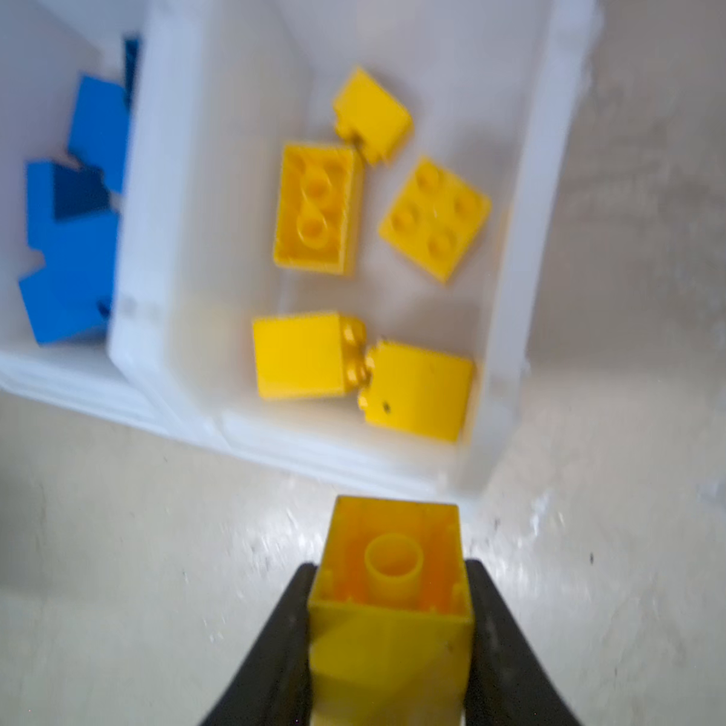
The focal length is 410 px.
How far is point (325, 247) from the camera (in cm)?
17.9
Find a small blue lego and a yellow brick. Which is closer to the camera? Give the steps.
Small blue lego: at (99, 134), depth ≈ 20.2 cm
Yellow brick: at (438, 215), depth ≈ 15.4 cm
Compare the depths: 15.4 < 20.2
Closer to the camera: yellow brick
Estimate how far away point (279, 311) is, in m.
0.206
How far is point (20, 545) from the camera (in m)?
0.249
